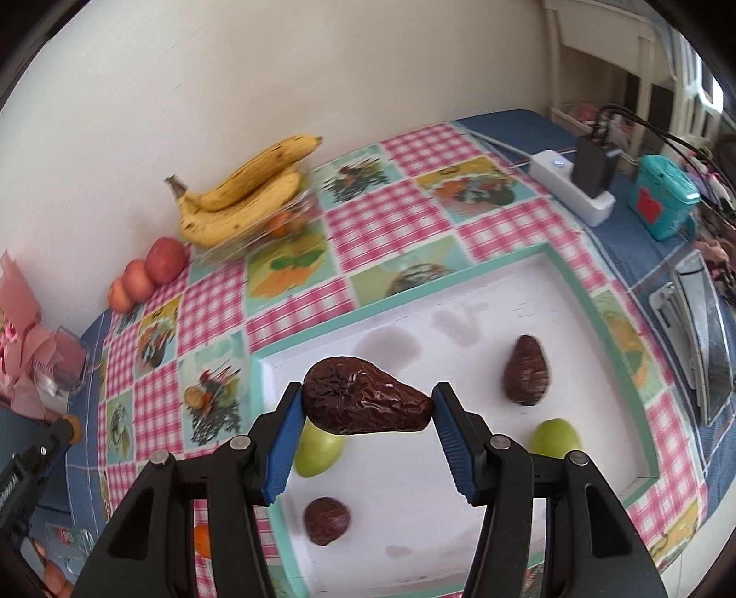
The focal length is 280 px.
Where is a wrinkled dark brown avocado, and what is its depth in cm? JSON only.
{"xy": [365, 409], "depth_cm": 10.5}
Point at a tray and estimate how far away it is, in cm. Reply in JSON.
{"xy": [567, 345], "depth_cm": 19.2}
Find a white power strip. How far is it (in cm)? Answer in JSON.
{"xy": [573, 186], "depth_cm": 23.2}
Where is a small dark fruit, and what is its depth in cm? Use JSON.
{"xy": [326, 520], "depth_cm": 15.8}
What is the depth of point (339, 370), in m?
0.11
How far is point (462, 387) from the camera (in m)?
0.20
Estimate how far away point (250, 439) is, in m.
0.08
